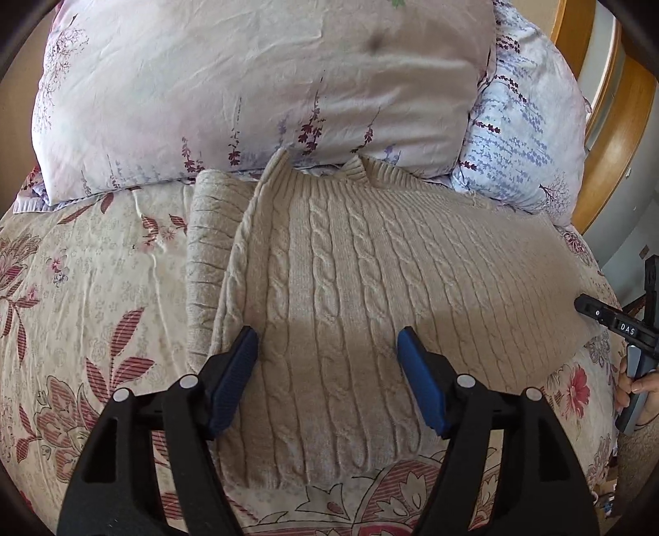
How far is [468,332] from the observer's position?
13.4 cm

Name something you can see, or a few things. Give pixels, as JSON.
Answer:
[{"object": "beige cable-knit sweater", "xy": [362, 285]}, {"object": "floral bedspread", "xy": [91, 289]}]

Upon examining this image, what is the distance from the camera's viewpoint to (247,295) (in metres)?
0.117

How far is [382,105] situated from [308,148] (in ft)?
0.253

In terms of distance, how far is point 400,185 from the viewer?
0.259m

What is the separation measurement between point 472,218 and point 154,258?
0.290m

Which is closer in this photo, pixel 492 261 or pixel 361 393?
pixel 361 393

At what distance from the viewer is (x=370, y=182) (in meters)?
0.243

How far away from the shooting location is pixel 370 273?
142 mm

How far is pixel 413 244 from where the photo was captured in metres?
0.165

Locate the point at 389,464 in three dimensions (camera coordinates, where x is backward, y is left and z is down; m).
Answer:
(-0.096, -0.031, 0.098)

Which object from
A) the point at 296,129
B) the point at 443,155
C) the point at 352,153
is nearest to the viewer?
the point at 296,129

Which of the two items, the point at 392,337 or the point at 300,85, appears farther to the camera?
the point at 300,85

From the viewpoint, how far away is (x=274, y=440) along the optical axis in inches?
3.24

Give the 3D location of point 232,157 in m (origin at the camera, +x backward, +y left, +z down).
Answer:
(-0.186, 0.079, -0.093)

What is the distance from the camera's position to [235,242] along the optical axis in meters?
0.133

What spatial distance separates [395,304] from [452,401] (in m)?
0.070

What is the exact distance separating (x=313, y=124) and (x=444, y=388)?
0.652ft
